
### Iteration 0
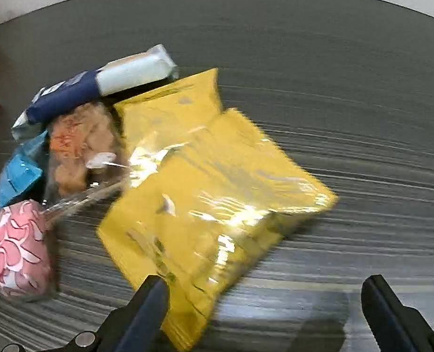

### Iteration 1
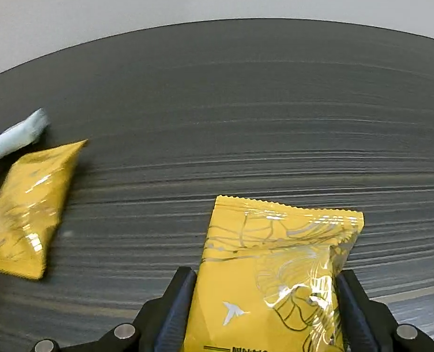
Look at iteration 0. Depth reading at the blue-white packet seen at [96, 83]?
179 mm

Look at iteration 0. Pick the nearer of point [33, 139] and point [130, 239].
point [130, 239]

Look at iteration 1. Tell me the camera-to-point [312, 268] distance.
97 mm

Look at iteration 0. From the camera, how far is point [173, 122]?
159 mm

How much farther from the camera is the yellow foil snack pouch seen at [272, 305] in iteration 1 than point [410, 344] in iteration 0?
36 mm

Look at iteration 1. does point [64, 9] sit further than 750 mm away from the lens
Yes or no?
no

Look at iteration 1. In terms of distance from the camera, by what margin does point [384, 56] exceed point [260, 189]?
120 mm

